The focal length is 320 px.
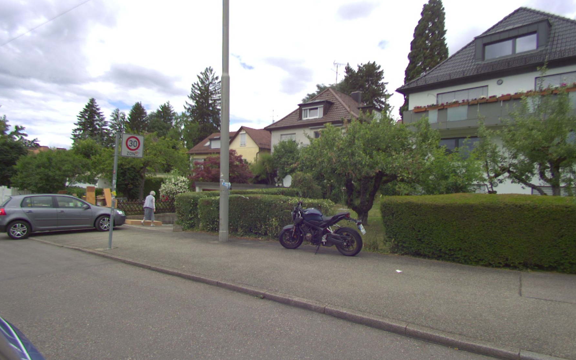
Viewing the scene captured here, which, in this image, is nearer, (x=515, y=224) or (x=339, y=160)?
(x=515, y=224)

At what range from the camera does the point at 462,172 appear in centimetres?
868

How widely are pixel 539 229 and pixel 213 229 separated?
336 inches

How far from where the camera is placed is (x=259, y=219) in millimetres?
9484

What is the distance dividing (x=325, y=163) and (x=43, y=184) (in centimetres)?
1654

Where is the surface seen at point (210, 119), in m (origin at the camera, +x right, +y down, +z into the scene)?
(-17.84, -13.35, 73.36)

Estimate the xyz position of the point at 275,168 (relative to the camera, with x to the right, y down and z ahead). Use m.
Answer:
(-1.01, -0.85, 24.65)

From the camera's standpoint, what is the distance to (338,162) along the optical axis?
9.20m

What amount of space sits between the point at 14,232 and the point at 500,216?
13416 millimetres

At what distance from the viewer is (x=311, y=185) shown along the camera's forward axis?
1761cm

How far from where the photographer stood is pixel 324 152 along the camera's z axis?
403 inches

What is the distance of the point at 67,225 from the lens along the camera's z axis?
37.2 ft

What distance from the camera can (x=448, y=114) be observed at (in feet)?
61.6

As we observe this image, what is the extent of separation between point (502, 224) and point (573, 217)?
3.11 ft

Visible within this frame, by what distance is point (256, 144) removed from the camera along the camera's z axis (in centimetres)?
4203

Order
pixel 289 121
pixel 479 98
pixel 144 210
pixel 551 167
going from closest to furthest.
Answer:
pixel 551 167 < pixel 144 210 < pixel 479 98 < pixel 289 121

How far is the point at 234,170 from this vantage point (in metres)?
21.0

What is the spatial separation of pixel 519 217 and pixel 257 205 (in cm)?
601

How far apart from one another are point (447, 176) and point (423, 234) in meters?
2.93

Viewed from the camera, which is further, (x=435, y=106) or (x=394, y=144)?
(x=435, y=106)

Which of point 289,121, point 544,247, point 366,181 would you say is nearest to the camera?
point 544,247

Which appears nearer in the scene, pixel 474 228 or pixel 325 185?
pixel 474 228

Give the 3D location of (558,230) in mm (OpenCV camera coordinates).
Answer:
(4386, 803, 5461)
